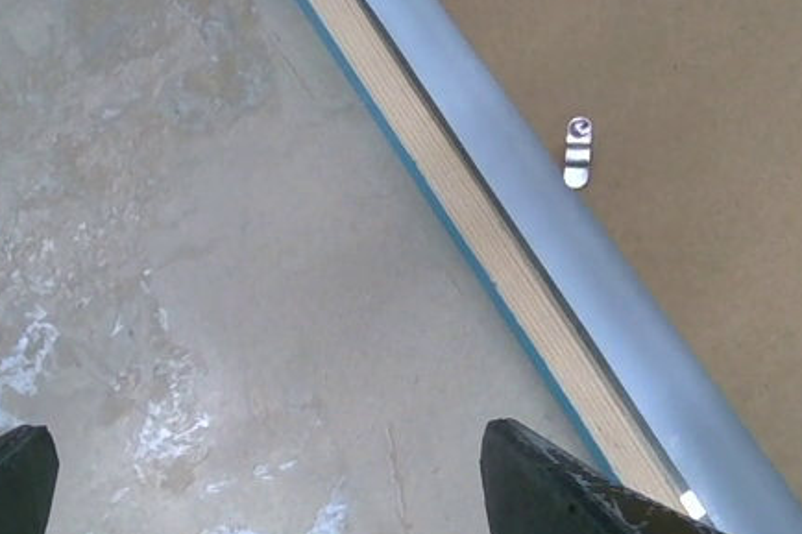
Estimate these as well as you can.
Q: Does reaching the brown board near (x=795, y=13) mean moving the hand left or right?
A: right
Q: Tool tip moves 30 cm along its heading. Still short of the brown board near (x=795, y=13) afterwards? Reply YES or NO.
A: NO
